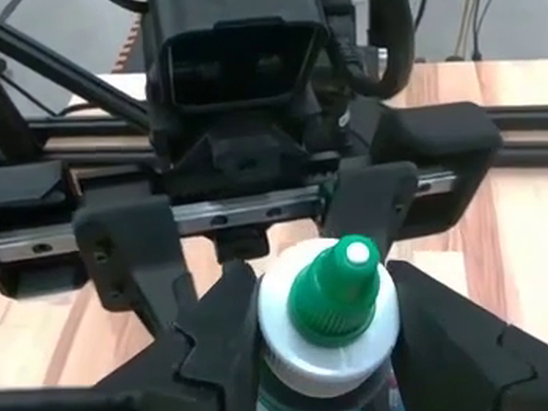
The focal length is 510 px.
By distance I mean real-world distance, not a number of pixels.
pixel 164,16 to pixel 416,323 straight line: 4.1 inches.
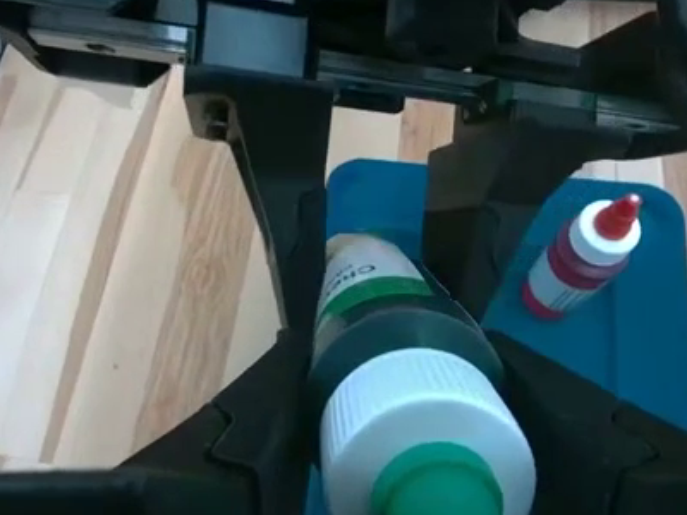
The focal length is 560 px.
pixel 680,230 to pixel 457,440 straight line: 10.5 inches.
